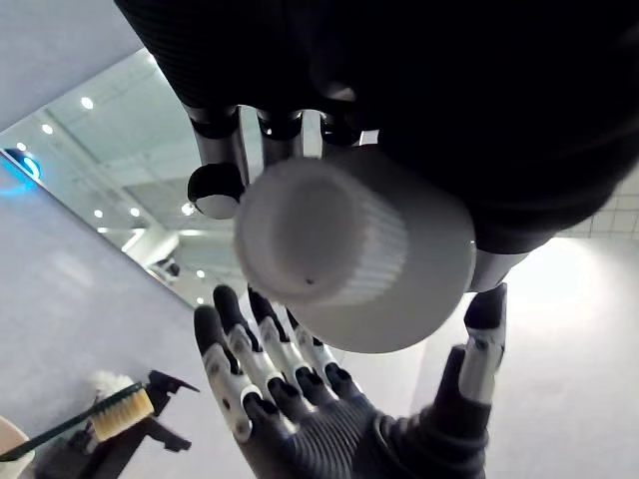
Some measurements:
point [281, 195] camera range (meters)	0.067
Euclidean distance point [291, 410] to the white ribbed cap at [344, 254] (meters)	0.126
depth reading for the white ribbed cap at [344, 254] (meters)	0.063
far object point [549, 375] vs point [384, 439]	point [549, 375]
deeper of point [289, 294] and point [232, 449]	point [232, 449]
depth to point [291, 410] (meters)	0.156
